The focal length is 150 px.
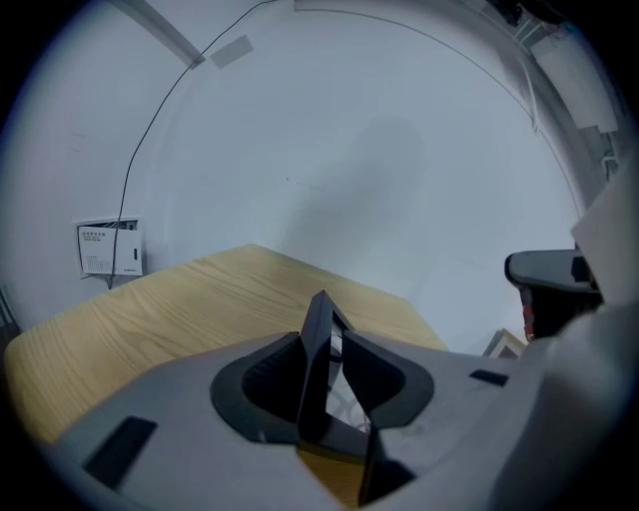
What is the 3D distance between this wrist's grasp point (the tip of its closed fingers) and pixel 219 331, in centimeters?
14.0

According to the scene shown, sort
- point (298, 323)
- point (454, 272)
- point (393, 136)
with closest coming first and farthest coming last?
point (298, 323)
point (393, 136)
point (454, 272)

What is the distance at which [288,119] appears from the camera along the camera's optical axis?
15.82 inches

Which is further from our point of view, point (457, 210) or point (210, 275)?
point (457, 210)

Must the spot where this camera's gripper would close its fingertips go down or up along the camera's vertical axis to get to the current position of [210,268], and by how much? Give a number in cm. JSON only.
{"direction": "up", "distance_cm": 2.7}

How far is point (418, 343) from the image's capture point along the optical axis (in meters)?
0.244

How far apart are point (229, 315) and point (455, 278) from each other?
28.68 inches

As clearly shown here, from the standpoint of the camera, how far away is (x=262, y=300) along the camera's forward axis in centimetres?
23.8

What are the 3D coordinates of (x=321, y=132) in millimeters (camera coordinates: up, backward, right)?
(401, -408, 5)

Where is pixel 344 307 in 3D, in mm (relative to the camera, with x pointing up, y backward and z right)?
(-113, -314, 53)

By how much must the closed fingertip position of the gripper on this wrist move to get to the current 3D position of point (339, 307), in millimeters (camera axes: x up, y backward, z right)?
(-57, -196, 33)

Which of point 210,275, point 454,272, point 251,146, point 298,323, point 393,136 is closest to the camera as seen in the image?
point 298,323

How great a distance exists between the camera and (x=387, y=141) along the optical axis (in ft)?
1.307

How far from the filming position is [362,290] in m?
0.444

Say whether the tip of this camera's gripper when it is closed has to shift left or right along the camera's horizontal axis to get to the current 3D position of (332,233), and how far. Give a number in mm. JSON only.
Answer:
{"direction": "right", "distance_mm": 32}

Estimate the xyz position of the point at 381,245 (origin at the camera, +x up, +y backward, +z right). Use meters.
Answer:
(0.035, -0.476, 0.203)

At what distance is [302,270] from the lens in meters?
0.428

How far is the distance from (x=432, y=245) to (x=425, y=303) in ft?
0.775

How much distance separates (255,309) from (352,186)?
430mm

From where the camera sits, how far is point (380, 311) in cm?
34.9

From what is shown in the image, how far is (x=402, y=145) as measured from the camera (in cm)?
39.6

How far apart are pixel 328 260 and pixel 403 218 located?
0.288 metres

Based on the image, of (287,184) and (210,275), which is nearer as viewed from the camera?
(210,275)

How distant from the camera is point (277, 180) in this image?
453mm

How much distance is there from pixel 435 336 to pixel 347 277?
0.316m

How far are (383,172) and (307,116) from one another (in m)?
0.320

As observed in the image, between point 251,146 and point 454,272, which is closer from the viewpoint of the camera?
point 251,146
